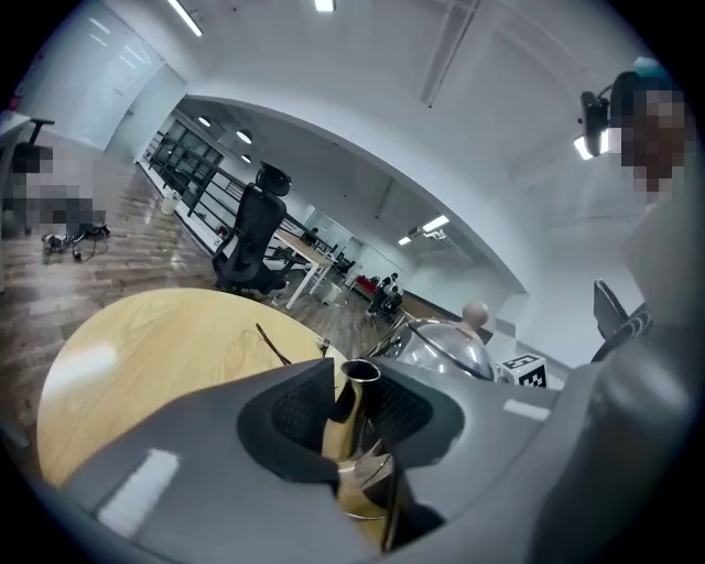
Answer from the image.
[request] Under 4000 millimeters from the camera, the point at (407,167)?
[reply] yes
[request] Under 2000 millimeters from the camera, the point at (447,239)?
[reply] no
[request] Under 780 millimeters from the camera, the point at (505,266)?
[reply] no
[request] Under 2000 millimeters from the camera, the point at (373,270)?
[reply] no
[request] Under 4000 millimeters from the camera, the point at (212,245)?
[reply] yes
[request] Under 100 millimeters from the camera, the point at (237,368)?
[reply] no
